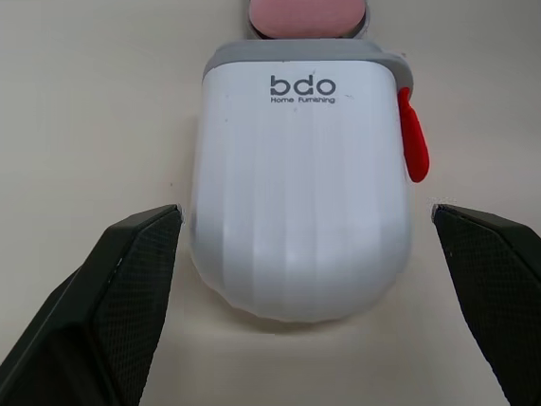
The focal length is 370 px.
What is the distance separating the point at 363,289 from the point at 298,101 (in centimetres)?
5.5

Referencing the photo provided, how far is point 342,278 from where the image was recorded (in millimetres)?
92

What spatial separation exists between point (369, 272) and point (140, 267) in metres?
0.054

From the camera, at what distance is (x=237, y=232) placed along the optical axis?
0.308ft

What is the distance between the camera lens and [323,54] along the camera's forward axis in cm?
11.4

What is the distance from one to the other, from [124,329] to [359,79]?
0.295 feet

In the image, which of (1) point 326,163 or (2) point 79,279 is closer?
(2) point 79,279

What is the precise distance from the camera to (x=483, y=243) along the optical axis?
0.254 ft

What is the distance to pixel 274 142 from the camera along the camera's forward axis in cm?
10.2

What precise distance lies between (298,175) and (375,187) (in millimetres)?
20

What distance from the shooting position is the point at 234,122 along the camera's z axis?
0.106 m

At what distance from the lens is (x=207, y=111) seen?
0.112 meters

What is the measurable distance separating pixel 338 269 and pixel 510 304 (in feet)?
0.119

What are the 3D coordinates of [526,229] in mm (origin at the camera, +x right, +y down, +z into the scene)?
(51, 5, 73)

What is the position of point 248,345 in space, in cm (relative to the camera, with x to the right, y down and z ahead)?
(-0.6, 3.9, 10.1)

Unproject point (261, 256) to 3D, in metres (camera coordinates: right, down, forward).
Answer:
(-0.002, 0.013, 0.092)

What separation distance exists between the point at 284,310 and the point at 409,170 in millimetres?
61

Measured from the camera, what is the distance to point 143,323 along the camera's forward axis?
0.241 feet

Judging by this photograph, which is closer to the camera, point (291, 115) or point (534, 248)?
point (534, 248)

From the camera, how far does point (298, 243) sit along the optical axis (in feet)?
0.301
